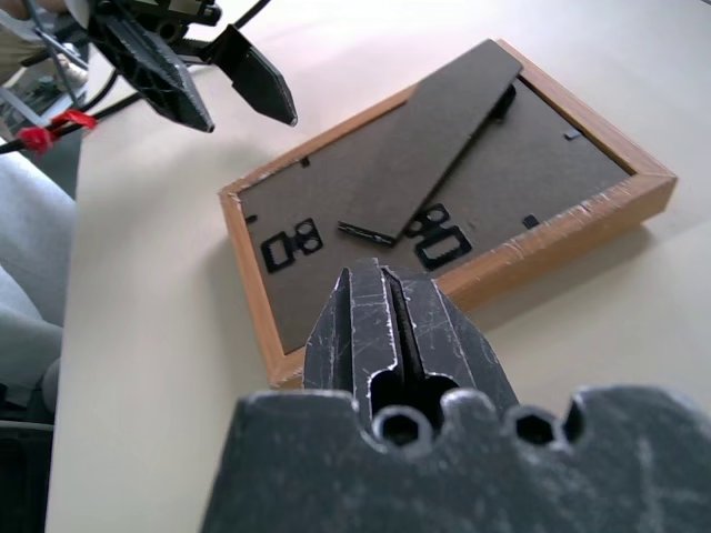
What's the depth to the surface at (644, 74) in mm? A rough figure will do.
Approx. 219 millimetres
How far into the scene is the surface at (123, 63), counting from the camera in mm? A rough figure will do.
Approx. 213 millimetres
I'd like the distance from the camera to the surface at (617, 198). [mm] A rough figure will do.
Approx. 159 millimetres
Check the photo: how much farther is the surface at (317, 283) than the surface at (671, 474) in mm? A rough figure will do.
Approx. 146 millimetres
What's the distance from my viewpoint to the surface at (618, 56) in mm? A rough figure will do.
Approx. 231 millimetres
